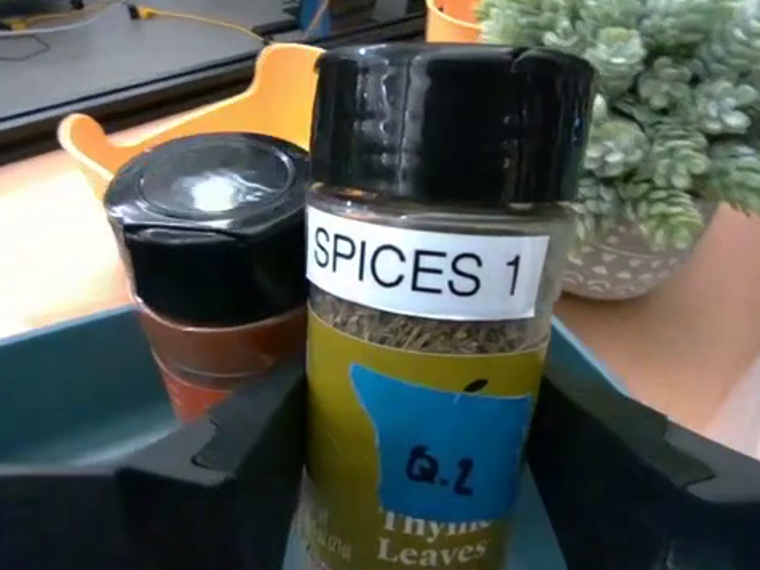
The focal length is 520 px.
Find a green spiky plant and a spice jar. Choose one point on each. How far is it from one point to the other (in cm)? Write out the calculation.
Green spiky plant: pixel (728, 67), depth ≈ 16.8 cm
Spice jar: pixel (452, 122), depth ≈ 6.7 cm
Offset in the image plane ≈ 12.2 cm
Depth offset = 16.8 - 6.7 = 10.1 cm
Total distance = √(offset in the image plane² + depth offset²) = √(12.2² + 10.1²) = 15.8 cm
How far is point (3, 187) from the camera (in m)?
0.262
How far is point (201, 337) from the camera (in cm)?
9.4
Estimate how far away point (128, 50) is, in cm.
240.9
